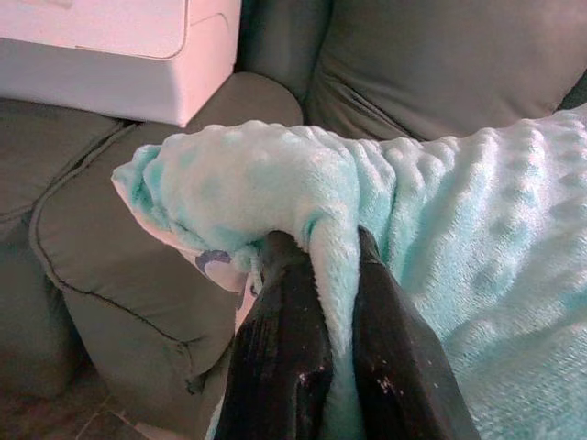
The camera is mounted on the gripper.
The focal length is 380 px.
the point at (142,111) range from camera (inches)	20
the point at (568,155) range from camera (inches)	6
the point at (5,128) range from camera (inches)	18
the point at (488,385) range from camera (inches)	3
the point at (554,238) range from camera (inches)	5
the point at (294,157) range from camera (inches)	4
